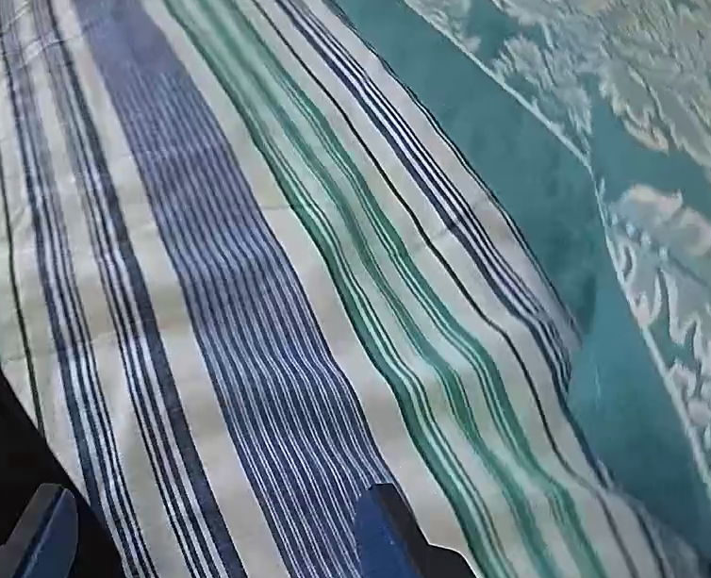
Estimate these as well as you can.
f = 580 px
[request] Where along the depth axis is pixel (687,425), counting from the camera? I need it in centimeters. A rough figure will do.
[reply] 19 centimeters
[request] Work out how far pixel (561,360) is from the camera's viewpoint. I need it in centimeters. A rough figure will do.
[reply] 26 centimeters
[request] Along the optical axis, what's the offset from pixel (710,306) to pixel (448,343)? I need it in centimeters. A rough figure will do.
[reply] 5 centimeters
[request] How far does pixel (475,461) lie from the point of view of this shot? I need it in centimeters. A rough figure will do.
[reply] 23 centimeters
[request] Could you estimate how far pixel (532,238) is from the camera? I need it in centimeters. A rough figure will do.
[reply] 28 centimeters
